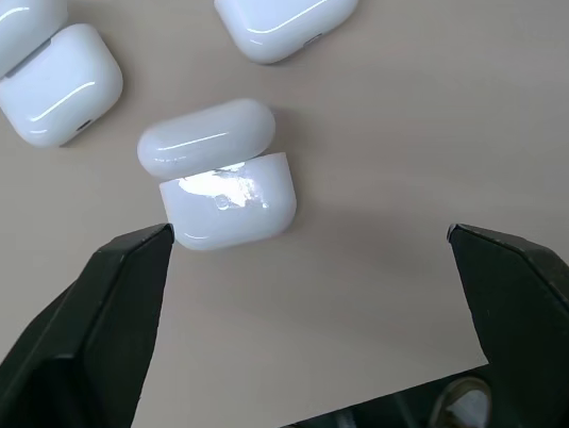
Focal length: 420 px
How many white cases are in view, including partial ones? Three
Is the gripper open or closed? The gripper is open.
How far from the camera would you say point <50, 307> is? 0.064 metres
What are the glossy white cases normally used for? They look like earbud cases, which are used to store and charge wireless earbuds.
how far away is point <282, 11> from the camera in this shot 0.139 metres
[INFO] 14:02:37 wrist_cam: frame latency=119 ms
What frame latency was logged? 119 ms
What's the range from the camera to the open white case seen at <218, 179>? 0.142 metres
